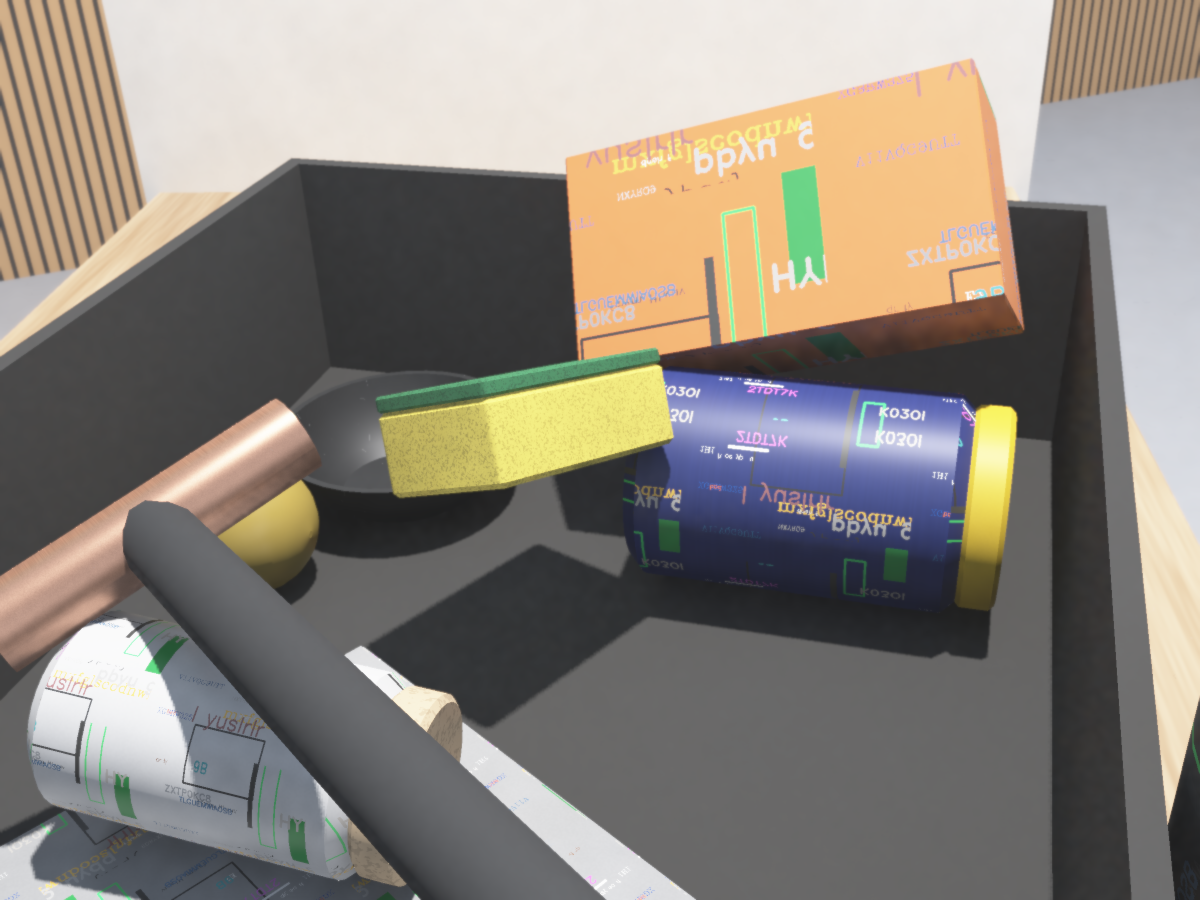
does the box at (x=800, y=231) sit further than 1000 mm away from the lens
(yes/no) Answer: No.
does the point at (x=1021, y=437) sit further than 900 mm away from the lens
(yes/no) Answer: No.
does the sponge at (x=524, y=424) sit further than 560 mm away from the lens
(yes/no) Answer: No.
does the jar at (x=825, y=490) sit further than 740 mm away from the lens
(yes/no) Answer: No.
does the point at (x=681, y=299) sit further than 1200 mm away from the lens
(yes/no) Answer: No.
